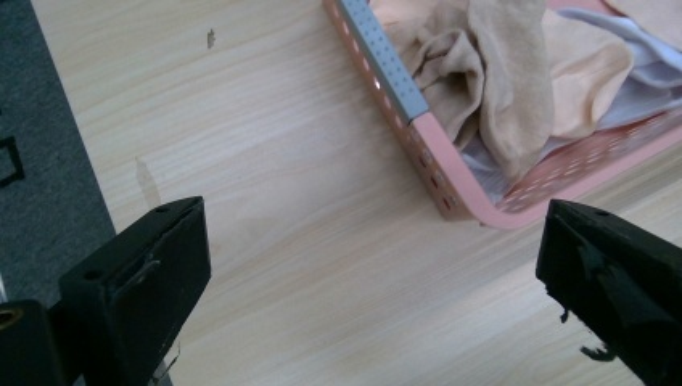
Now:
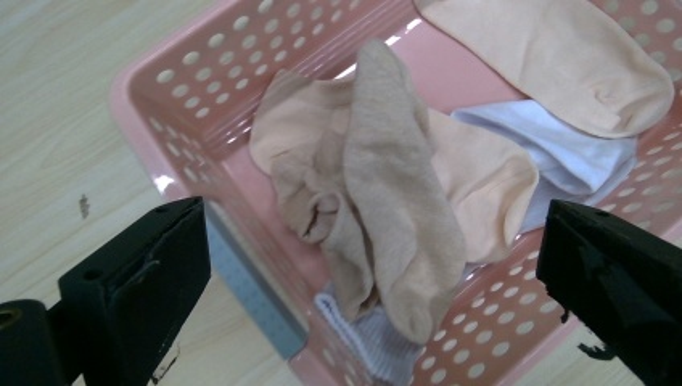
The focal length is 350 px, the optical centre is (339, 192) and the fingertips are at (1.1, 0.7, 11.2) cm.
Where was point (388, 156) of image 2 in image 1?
[507, 5]
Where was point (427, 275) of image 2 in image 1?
[513, 138]
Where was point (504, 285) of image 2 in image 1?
[579, 164]
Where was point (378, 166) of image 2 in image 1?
[496, 13]
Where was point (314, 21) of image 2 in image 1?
out of view
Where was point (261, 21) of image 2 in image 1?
out of view
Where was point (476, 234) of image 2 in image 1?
[565, 107]
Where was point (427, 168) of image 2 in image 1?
[537, 23]
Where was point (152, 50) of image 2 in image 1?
out of view
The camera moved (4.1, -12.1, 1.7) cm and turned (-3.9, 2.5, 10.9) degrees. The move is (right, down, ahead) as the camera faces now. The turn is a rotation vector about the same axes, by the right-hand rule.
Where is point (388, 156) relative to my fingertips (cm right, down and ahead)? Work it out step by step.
Same point in image 1: (507, 5)
Lens distortion: small
Corrected for the turn = (507, 5) rotated by (3.9, -2.5, -10.9) degrees = (454, -51)
Disparity in y = -51 − 156 = -207 px
Pixels from centre = -51 − 192 = -243 px
Depth = (focal length × move down − pixels from centre × move ahead) / disparity = (350 × (-12.1) − (-243) × 1.7) / (-207) = (-4235 − (-413.1)) / (-207) = -3821.9 / (-207) = 18.5 cm
Right of the camera = (x − centre x) × depth / focal length = (388 − 339) × 18.5 / 350 = 2.6 cm
Down from the camera = (y − centre y) × depth / focal length = (156 − 192) × 18.5 / 350 = -1.9 cm
From the fingertips = (right, down, depth) − fingertips = (2.6, -1.9, 18.5) − (1.1, 0.7, 11.2) = (1.5, -2.6, 7.3) cm
Would closing now pinch that exact spot? no
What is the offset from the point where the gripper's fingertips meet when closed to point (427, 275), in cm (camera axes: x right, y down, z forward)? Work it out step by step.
Same point in image 1: (513, 138)
Lens distortion: small
Corrected for the turn = (513, 138) rotated by (3.9, -2.5, -10.9) degrees = (482, 84)
Disparity in y = 84 − 275 = -191 px
Pixels from centre = 84 − 192 = -108 px
Depth = (focal length × move down − pixels from centre × move ahead) / disparity = (350 × (-12.1) − (-108) × 1.7) / (-191) = (-4235 − (-183.6)) / (-191) = -4051.4 / (-191) = 21.2 cm
Right of the camera = (x − centre x) × depth / focal length = (427 − 339) × 21.2 / 350 = 5.3 cm
Down from the camera = (y − centre y) × depth / focal length = (275 − 192) × 21.2 / 350 = 5.0 cm
From the fingertips = (right, down, depth) − fingertips = (5.3, 5.0, 21.2) − (1.1, 0.7, 11.2) = (4.2, 4.3, 10.0) cm
Would closing now pinch that exact spot? no
